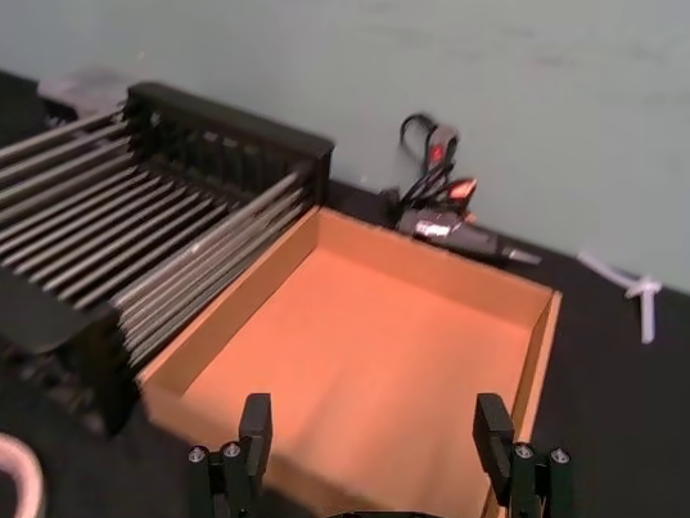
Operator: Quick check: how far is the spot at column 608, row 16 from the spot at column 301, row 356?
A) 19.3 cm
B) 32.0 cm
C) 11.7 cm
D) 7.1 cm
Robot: B
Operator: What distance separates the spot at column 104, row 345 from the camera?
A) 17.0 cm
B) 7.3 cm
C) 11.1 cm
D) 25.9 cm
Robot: D
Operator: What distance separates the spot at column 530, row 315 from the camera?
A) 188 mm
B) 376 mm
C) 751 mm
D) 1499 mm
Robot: B
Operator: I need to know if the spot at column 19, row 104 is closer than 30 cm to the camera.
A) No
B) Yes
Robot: A
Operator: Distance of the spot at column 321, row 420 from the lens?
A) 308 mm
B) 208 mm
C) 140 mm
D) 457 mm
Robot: A
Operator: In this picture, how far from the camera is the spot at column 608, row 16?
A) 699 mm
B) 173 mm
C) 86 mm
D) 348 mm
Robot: D
